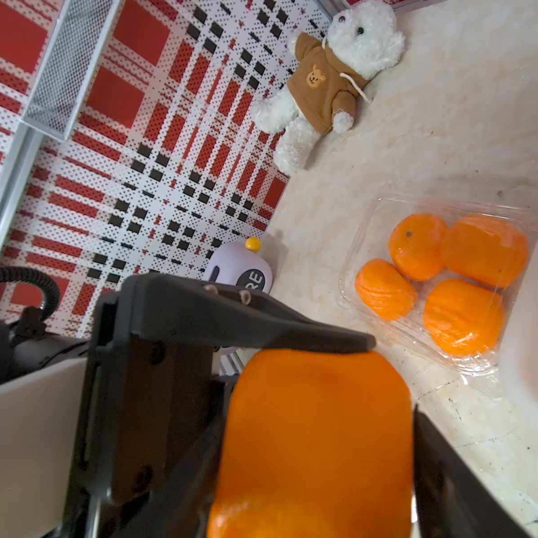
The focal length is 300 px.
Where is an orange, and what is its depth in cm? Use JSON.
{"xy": [484, 247], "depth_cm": 28.1}
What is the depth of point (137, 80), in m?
0.540
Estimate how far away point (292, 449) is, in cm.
7.9
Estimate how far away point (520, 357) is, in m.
0.206
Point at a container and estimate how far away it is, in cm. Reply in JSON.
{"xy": [406, 331], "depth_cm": 38.2}
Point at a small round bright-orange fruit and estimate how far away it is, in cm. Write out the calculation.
Position in the image: (418, 234)
Opposite edges: (413, 279), (419, 214)
Size in pixels = √((419 - 413)² + (279 - 214)²) = 65 px
Actual size ≈ 7.2 cm
Distance = focal length · actual size / size in pixels = 300 · 7.2 / 65 = 33.2 cm
